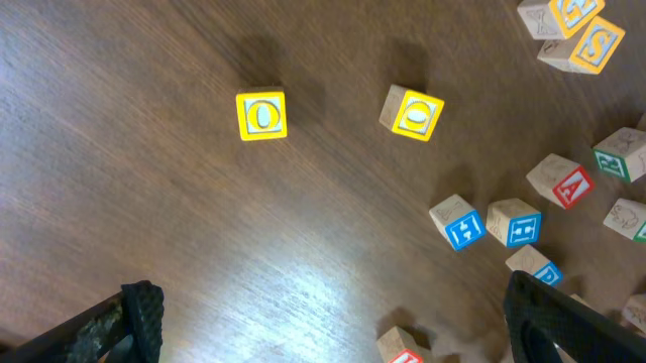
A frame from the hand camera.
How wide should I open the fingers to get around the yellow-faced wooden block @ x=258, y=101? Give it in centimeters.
It measures about 3.0 centimeters.
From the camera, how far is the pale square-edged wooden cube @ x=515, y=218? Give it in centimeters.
Around 27.7 centimeters.
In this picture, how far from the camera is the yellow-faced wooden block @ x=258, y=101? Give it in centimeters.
It's roughly 20.7 centimeters from the lens.
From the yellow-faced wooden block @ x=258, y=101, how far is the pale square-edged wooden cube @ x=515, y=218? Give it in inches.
approx 9.1 inches
